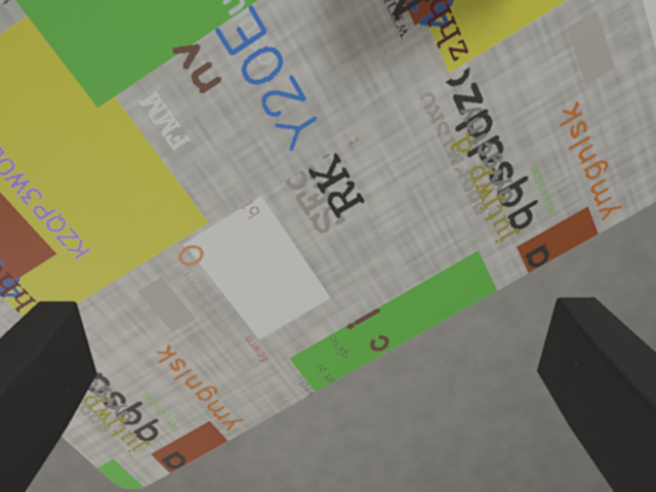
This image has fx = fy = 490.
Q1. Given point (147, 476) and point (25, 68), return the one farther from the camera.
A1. Point (147, 476) is further.

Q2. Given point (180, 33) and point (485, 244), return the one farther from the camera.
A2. Point (485, 244) is further.

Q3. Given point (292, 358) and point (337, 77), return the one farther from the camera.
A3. Point (292, 358) is further.

